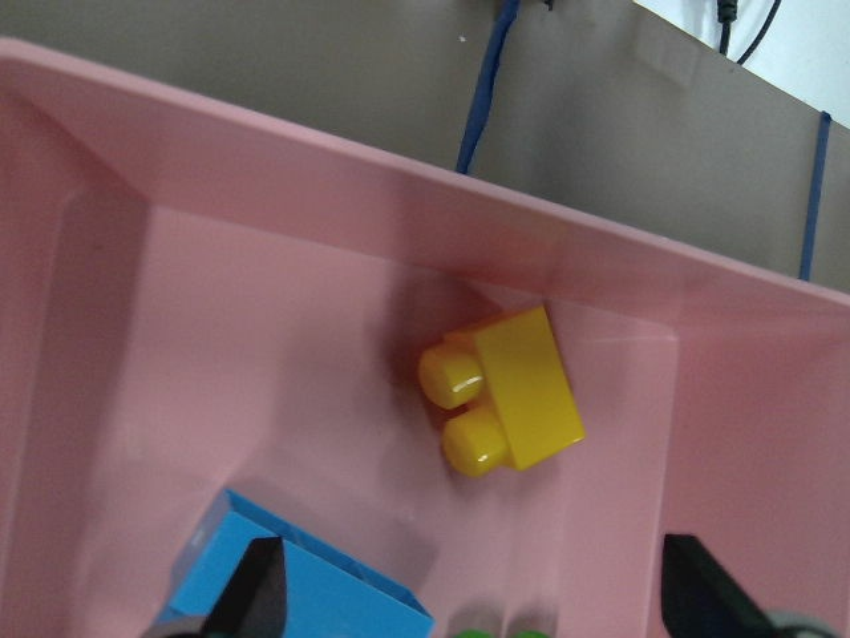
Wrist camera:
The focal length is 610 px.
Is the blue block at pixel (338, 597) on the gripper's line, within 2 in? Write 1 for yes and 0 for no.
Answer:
0
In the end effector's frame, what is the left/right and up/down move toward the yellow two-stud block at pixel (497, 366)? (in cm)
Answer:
Right by 1.8 cm and up by 2.6 cm.
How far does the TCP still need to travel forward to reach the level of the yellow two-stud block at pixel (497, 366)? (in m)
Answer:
0.114 m.
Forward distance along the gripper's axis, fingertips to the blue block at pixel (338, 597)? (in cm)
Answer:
7.1 cm.
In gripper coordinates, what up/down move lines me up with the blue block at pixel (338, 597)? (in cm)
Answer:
Down by 5.7 cm.
